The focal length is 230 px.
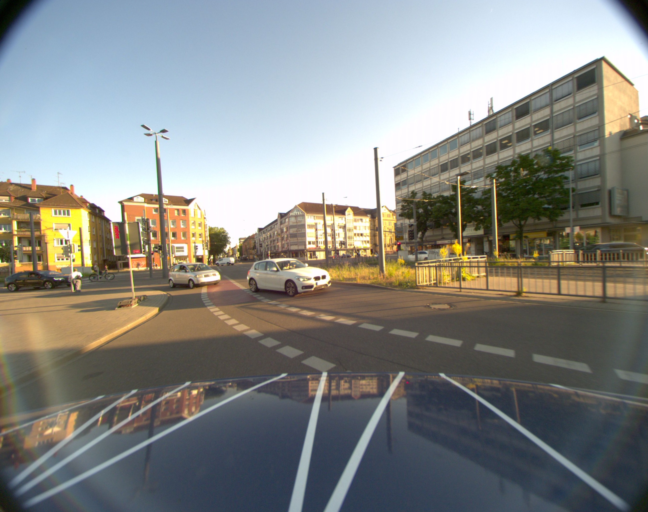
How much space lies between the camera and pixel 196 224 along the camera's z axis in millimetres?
65759

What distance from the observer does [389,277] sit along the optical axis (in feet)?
35.8

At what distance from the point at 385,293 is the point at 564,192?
27.9 m

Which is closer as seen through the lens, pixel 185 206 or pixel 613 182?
pixel 613 182

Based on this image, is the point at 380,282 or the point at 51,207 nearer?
the point at 380,282

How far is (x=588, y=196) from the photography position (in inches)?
937

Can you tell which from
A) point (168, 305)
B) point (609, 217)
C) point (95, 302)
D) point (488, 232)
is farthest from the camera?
point (488, 232)

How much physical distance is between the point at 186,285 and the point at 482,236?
3560 cm

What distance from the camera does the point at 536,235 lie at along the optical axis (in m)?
26.6

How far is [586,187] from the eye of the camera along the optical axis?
24.0 m

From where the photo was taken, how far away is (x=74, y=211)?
50.8m

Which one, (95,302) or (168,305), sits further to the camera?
(95,302)

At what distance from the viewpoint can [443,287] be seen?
8.15m

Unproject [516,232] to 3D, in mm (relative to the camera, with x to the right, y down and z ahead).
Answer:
(21428, -2920, 25468)

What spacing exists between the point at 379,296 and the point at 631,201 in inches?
1402

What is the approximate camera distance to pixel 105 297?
1230 cm

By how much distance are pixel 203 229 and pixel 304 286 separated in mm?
70249

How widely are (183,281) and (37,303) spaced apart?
6351mm

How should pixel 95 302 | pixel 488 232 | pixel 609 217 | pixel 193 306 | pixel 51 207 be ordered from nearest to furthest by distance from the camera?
1. pixel 193 306
2. pixel 95 302
3. pixel 609 217
4. pixel 488 232
5. pixel 51 207

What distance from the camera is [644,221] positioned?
2342 centimetres

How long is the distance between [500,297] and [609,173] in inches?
1219

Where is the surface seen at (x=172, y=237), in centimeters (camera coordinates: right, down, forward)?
(-4144, -573, 6155)

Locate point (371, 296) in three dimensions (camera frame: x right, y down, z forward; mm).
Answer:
(1536, 1269, 7588)
